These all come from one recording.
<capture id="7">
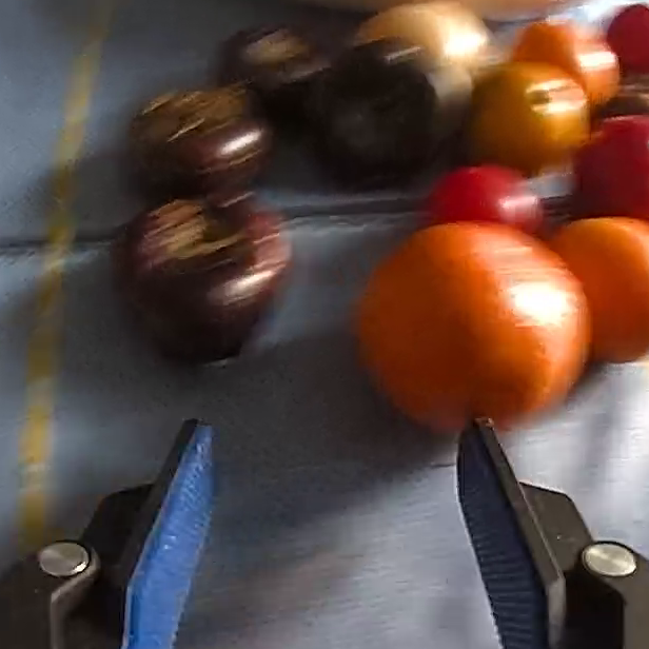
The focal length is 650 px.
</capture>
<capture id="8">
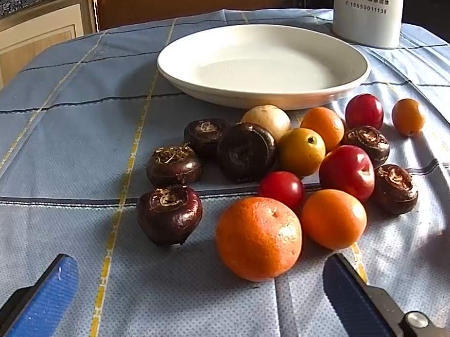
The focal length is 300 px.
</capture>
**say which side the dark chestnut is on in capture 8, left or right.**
Right.

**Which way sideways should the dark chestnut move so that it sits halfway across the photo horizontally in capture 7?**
Right.

